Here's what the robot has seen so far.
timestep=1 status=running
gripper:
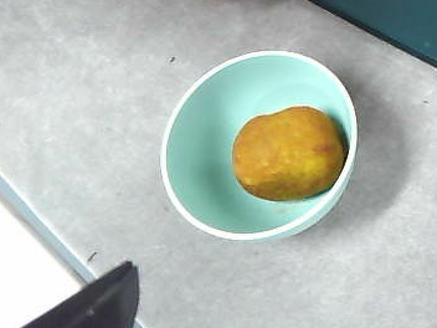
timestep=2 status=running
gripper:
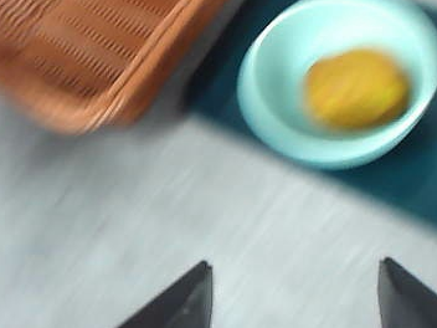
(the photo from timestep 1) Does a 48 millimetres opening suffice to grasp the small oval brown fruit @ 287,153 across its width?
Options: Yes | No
No

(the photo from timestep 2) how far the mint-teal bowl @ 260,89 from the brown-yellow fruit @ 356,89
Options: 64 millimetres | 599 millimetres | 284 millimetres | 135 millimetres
64 millimetres

